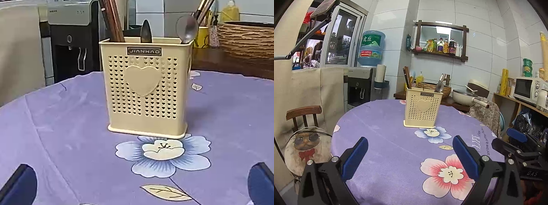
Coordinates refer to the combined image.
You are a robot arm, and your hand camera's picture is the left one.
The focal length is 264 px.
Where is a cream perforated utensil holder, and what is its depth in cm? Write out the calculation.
Position in the image: (147, 89)
Edge pixels: (105, 83), (186, 89)
Apparent size = √((186 − 105)² + (89 − 83)²) = 81 px
Real size ≈ 13.4 cm
Distance from the camera = focal length × real size / apparent size = 264 × 13.4 / 81 = 43.7 cm
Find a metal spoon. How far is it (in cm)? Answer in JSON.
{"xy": [186, 30], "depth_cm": 40.1}
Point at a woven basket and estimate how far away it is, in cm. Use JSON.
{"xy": [261, 38], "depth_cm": 87.2}
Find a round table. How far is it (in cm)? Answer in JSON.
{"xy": [248, 121], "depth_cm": 46.4}
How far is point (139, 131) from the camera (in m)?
0.45
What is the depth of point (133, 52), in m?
0.40
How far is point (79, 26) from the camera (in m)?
1.07
